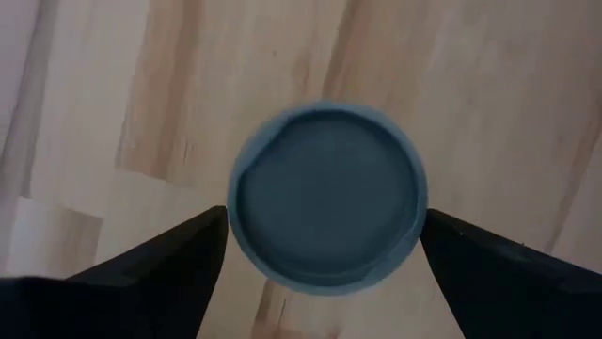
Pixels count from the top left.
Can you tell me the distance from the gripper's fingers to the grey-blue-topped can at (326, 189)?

1.7cm

